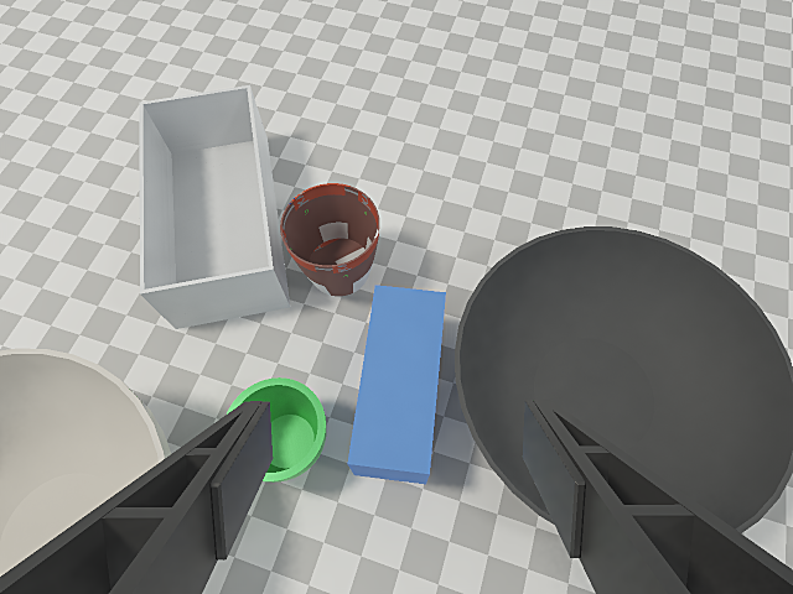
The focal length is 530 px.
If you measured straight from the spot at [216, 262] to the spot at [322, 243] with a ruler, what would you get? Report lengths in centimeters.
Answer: 8.2 cm
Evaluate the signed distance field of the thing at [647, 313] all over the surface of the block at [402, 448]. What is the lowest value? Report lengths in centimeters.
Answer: 1.0 cm
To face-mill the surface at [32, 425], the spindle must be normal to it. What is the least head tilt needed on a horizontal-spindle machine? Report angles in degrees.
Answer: 38 deg
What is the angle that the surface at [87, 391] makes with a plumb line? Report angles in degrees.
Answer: 26 deg
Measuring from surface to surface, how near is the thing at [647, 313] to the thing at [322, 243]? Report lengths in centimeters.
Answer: 7.0 cm
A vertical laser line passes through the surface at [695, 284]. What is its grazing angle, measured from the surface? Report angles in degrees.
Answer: 26 deg
